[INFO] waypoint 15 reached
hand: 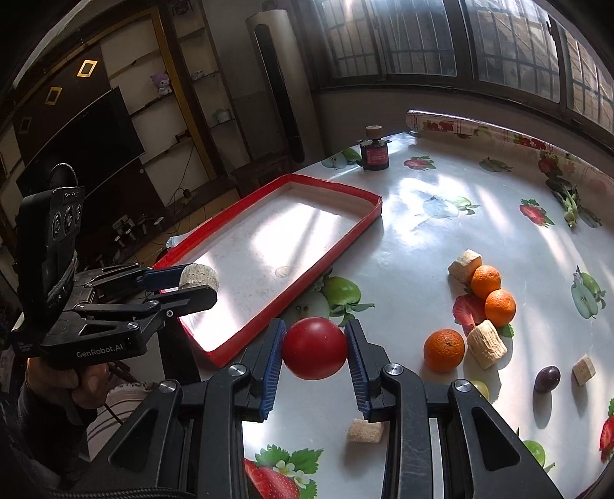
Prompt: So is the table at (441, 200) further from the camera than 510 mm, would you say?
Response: no

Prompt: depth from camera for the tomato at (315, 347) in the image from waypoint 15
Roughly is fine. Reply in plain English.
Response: Maybe 100 mm.

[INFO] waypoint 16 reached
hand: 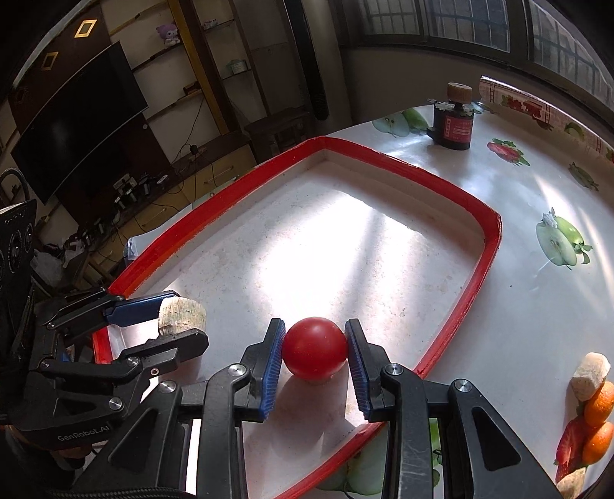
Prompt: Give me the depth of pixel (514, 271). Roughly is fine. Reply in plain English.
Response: Estimated at 138 mm.

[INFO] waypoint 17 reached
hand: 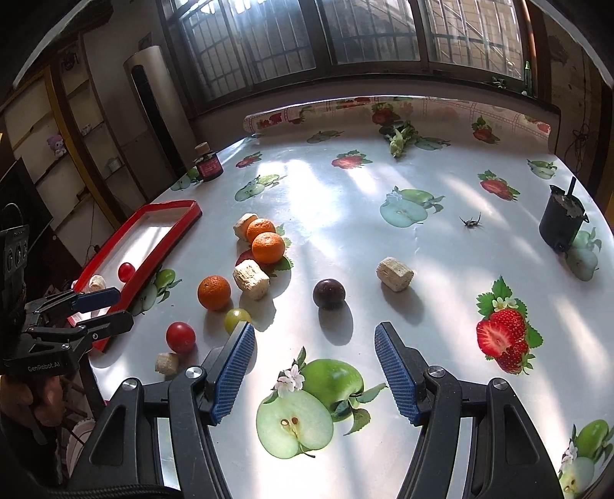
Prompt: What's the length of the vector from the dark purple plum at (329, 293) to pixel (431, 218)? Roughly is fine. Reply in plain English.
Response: 164 mm

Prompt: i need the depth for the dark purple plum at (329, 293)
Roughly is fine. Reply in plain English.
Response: Roughly 194 mm from the viewpoint.

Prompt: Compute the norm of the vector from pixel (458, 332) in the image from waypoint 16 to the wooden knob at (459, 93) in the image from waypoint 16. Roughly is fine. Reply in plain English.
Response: Straight line: 272 mm.

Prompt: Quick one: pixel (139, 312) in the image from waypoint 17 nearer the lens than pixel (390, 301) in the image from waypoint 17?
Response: no

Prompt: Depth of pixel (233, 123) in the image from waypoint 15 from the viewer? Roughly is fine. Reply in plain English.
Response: About 1708 mm from the camera.

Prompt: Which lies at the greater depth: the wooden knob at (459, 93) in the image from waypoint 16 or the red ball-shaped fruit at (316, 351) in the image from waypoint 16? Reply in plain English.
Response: The wooden knob lies farther out.

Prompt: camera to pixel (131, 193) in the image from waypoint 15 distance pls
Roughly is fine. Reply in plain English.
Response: Pixel (131, 193) in the image from waypoint 15 sits about 1528 mm away.

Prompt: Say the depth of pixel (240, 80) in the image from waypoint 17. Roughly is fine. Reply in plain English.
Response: Pixel (240, 80) in the image from waypoint 17 sits about 1489 mm away.

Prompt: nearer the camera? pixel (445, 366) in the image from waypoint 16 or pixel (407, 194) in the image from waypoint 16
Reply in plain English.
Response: Pixel (445, 366) in the image from waypoint 16 is closer.

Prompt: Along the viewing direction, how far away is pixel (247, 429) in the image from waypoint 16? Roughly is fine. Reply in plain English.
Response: I'd estimate 110 mm.

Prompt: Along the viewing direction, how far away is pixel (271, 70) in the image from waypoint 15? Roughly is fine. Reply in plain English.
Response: Maybe 1399 mm.

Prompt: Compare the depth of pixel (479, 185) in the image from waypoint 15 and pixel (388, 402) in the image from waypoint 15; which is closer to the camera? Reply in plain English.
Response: Closer: pixel (388, 402) in the image from waypoint 15

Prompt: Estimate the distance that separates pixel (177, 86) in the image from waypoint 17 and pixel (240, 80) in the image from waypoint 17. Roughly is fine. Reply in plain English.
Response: Looks like 595 mm.

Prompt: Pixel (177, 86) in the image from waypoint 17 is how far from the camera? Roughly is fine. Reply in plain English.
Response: Depth: 1391 mm.

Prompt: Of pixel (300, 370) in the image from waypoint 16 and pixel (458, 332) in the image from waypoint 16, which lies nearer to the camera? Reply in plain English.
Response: That's pixel (300, 370) in the image from waypoint 16.

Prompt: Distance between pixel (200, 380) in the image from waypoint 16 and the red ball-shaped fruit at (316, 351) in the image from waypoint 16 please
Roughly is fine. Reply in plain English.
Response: Estimated: 89 mm.

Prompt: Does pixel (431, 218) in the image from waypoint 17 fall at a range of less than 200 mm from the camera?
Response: no

